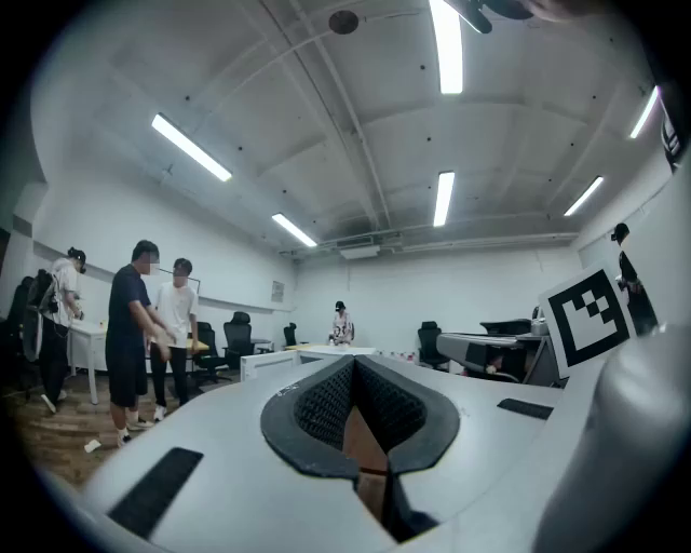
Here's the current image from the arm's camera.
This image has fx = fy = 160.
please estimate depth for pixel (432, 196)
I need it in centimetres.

Along the camera's viewing axis, pixel (432, 196) is 319.0cm out.

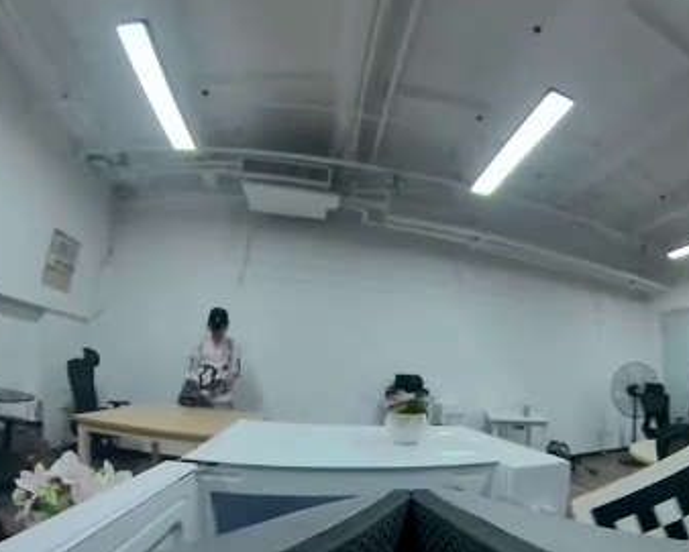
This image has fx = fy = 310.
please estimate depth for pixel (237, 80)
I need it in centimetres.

Along the camera's viewing axis, pixel (237, 80) is 277.0cm out.

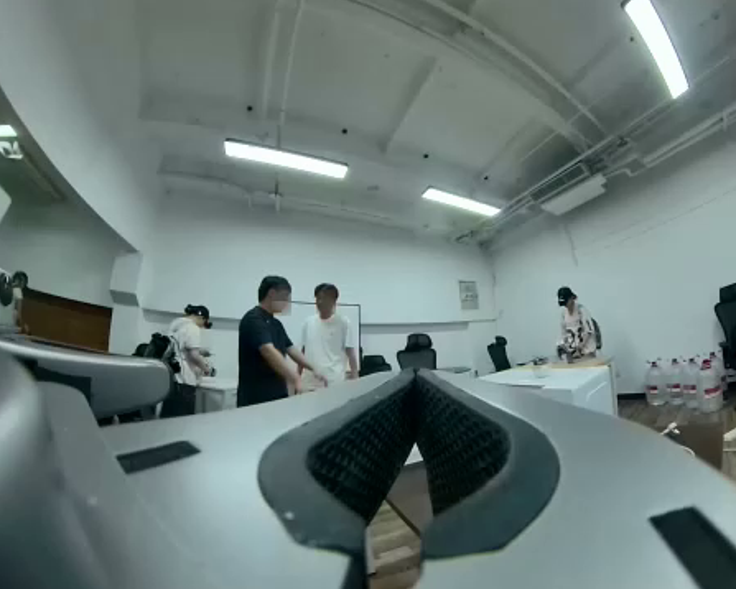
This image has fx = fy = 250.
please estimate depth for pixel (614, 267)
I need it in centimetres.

Along the camera's viewing axis, pixel (614, 267) is 244.1cm out.

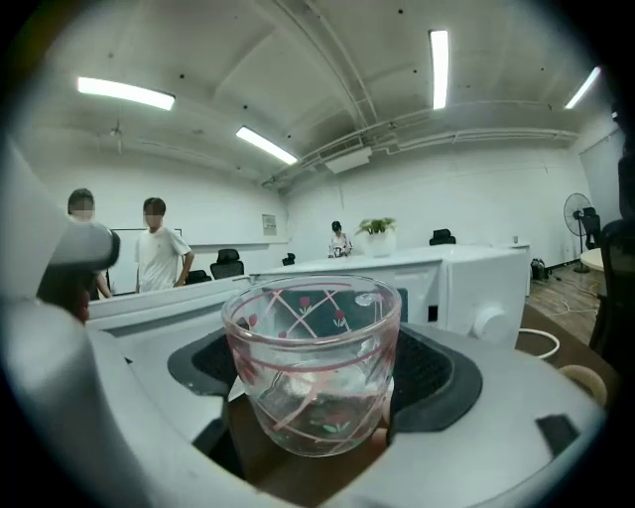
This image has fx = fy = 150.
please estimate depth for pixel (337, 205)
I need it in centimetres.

Along the camera's viewing axis, pixel (337, 205) is 373.6cm out.

